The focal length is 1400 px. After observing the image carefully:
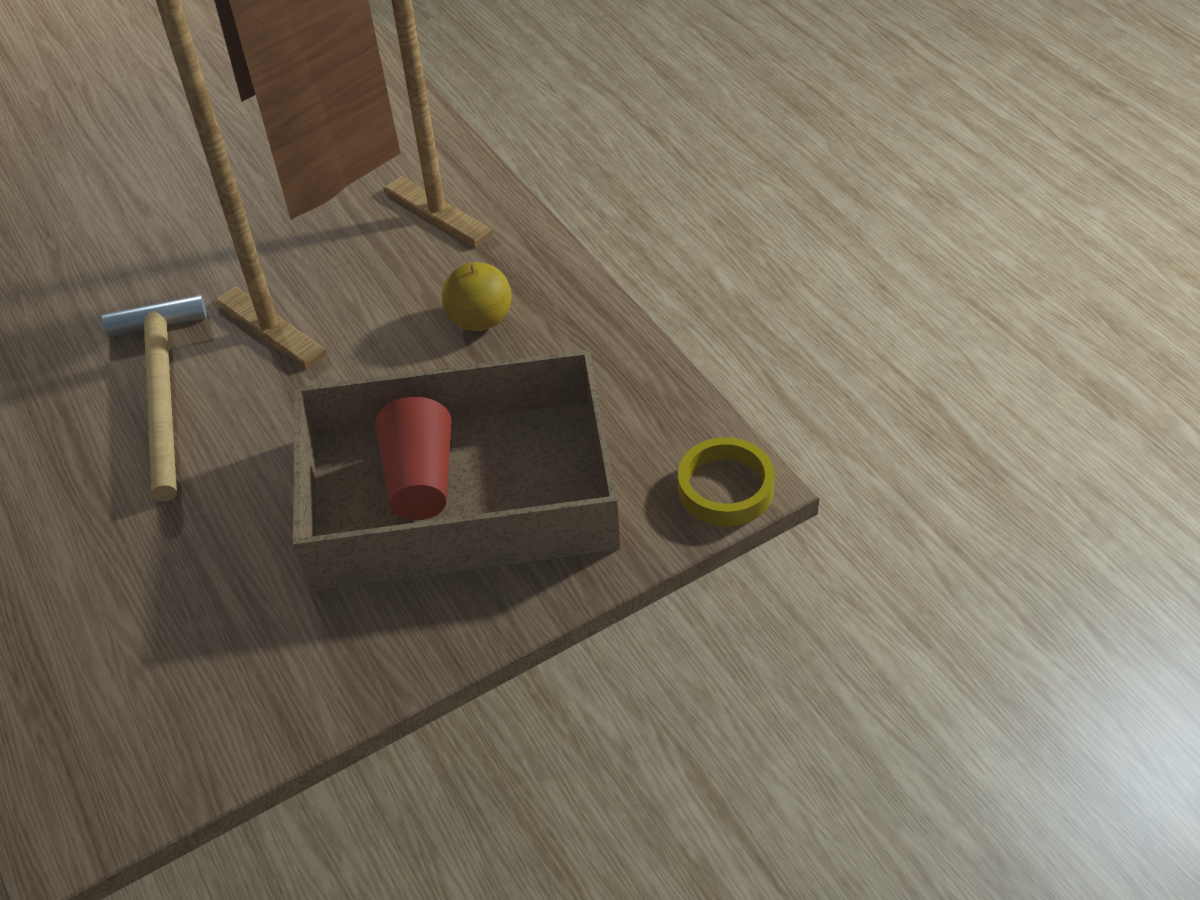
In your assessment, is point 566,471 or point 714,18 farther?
point 714,18

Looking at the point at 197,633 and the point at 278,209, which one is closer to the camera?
the point at 197,633

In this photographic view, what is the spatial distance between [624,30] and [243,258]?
5.997ft

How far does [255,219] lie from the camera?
1.704m

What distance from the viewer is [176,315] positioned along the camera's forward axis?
1570 millimetres

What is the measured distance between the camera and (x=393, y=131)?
5.030ft

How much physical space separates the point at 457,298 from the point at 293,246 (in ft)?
0.904

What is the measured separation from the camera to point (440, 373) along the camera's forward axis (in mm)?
1414

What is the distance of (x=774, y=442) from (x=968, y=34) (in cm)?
126.0

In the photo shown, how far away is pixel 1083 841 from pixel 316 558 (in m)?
1.114

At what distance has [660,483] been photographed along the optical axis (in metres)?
1.403

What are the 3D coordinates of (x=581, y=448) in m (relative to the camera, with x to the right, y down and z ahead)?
(-0.019, -0.002, 1.434)

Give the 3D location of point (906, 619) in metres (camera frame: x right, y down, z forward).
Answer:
(0.451, 0.250, 2.059)

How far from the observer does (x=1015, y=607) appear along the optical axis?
6.770 feet

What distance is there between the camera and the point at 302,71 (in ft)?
4.586

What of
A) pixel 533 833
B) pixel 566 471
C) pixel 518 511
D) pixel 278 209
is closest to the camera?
pixel 518 511

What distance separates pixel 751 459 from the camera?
1.401m

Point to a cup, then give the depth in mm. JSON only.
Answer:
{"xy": [415, 455], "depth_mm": 1347}
